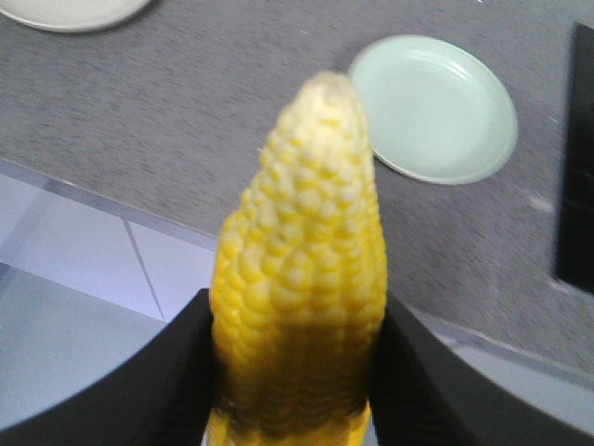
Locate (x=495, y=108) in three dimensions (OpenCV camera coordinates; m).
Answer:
(0.231, -0.116, 0.537)

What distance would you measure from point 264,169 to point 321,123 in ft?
0.049

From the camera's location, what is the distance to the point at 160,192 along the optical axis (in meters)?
0.440

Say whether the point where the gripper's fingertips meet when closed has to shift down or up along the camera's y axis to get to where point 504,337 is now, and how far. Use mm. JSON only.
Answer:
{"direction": "down", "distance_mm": 91}

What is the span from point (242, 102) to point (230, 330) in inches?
16.84

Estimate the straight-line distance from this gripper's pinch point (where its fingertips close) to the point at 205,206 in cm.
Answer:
33.3

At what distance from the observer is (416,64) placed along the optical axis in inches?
21.60

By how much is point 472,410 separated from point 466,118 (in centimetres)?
50.9

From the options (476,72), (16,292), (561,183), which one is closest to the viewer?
(561,183)

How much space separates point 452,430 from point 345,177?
44 mm

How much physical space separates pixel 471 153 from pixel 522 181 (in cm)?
6.5

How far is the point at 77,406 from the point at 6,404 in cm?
123.3

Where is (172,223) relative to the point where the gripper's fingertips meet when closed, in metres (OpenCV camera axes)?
(-0.118, -0.015, 0.316)

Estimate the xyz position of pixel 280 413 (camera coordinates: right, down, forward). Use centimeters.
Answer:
(-0.3, 4.5, 10.1)

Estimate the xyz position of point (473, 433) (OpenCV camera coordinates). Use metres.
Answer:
(0.023, 0.030, 0.061)

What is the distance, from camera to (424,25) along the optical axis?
59.1 centimetres

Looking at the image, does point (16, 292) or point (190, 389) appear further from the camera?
point (16, 292)

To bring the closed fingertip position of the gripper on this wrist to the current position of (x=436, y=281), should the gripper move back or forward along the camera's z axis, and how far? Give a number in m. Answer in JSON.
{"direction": "forward", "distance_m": 0.325}

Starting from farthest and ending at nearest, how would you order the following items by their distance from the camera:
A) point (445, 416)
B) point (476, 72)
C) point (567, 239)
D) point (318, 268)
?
point (476, 72) → point (567, 239) → point (318, 268) → point (445, 416)

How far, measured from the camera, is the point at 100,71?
0.488 m

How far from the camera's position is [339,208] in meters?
0.086

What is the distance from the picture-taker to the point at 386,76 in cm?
53.2

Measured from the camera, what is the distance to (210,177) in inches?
17.85

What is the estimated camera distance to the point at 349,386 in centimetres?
10.2

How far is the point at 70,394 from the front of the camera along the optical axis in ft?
3.600

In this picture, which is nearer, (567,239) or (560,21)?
(567,239)
